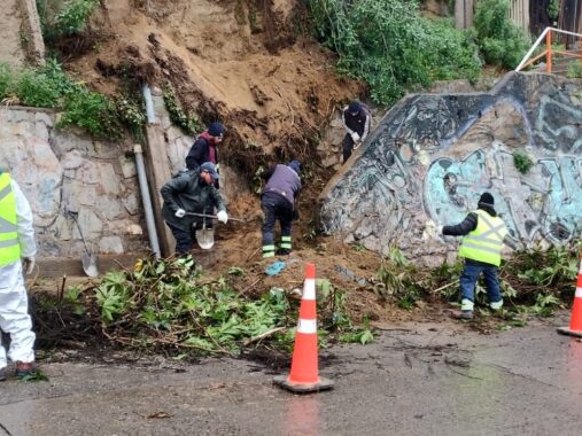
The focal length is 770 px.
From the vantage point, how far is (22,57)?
34.6 ft

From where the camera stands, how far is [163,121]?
10.8 meters

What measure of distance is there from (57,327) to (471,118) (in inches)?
310

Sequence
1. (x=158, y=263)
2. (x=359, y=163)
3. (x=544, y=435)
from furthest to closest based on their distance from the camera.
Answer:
(x=359, y=163), (x=158, y=263), (x=544, y=435)

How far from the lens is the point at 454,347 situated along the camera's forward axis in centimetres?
744

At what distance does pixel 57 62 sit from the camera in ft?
35.8

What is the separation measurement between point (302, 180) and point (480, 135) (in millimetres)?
3010

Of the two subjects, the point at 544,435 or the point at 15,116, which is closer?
the point at 544,435

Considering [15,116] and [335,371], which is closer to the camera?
[335,371]

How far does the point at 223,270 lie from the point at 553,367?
4.27 metres

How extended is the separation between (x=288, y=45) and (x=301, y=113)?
1708mm

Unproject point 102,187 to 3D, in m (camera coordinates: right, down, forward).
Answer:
(-2.48, -0.40, 10.19)

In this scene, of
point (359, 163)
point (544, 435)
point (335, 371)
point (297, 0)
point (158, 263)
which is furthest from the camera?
point (297, 0)

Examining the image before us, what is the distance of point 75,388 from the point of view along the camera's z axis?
17.9ft

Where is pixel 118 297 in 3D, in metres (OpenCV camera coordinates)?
(-1.56, 0.72, 7.01)

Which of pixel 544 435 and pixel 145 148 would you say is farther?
pixel 145 148

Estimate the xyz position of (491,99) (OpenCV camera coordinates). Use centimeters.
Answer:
(330, -195, 1248)

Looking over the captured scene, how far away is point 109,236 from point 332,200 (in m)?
3.09

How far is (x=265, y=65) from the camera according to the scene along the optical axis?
12846 mm

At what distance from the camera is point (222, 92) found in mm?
11854

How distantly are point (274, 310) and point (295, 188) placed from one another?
2.77m

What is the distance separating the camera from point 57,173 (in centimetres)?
985

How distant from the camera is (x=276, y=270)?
8.61m
